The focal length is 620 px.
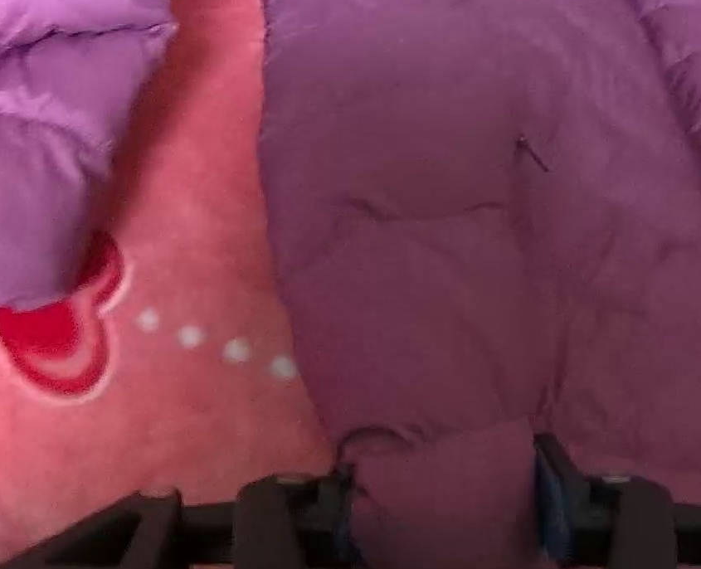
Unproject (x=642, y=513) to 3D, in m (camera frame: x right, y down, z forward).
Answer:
(0.043, 0.035, 0.082)

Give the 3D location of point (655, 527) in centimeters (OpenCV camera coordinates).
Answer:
(4.3, 3.5, 7.7)

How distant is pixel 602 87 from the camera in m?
0.287

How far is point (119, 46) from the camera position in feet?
0.603

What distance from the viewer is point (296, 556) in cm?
7.8

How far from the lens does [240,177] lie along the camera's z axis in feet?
0.728

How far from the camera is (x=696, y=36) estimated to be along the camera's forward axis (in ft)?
1.146

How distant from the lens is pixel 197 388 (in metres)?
0.183

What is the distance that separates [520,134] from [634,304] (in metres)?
0.085

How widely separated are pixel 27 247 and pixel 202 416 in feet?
0.233

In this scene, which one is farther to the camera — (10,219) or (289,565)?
(10,219)

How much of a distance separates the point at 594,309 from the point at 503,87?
0.107 m

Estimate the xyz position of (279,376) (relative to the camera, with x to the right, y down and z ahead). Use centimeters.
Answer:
(-2.2, 2.9, 19.3)

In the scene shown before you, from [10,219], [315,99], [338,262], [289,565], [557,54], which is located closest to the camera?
[289,565]

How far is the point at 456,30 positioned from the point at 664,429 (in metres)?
0.195

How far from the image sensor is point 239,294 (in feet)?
0.660

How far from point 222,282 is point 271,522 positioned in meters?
0.122

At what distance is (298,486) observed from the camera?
103 millimetres

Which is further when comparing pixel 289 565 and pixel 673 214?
pixel 673 214

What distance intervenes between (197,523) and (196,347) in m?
0.100

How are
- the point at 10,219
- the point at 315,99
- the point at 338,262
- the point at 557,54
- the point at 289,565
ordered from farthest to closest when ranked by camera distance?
the point at 557,54 > the point at 315,99 > the point at 338,262 > the point at 10,219 > the point at 289,565

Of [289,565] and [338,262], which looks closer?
[289,565]

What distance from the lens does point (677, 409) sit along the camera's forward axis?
0.196 meters
